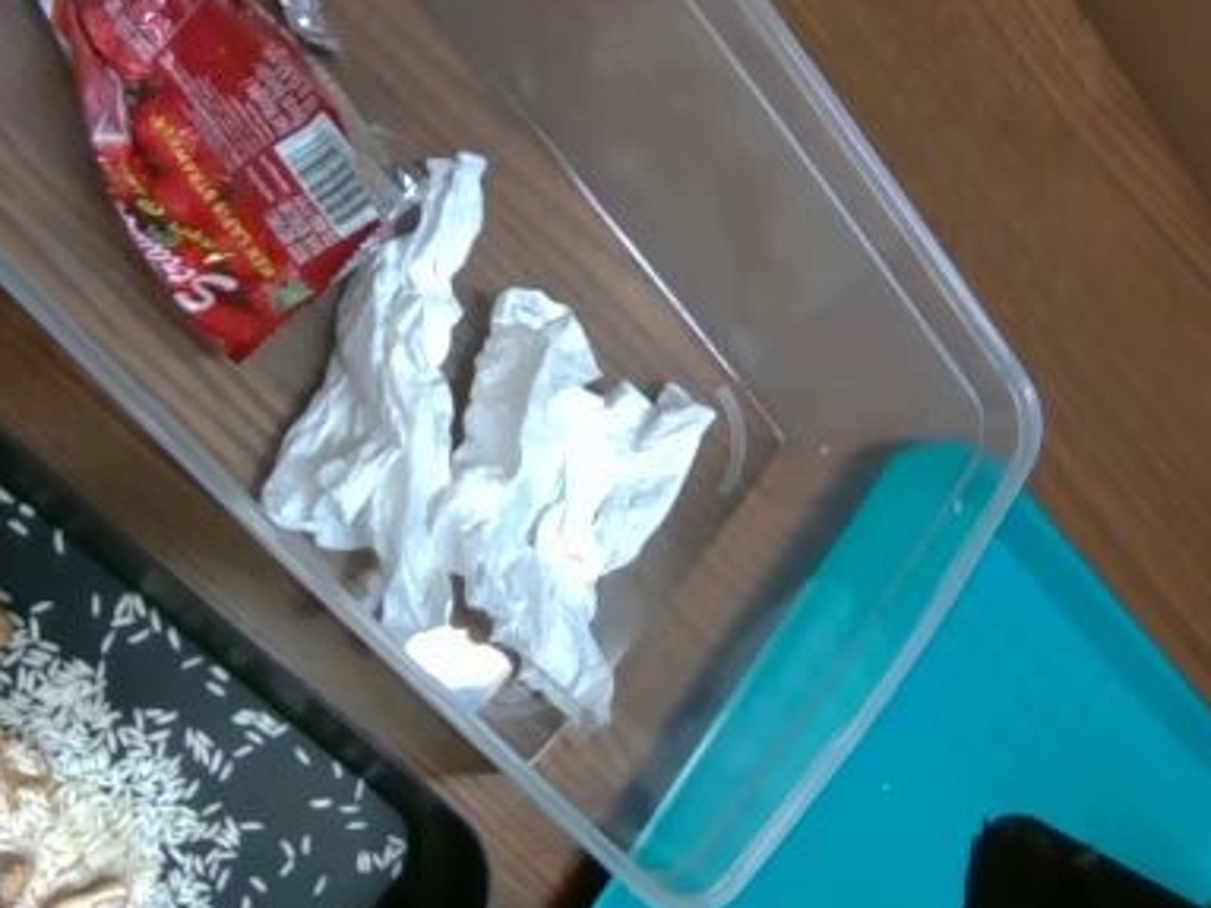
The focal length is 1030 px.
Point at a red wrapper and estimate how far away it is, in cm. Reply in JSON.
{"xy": [229, 159], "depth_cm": 28.1}
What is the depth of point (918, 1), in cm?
41.7
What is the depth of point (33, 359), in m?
0.284
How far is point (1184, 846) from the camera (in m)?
0.460
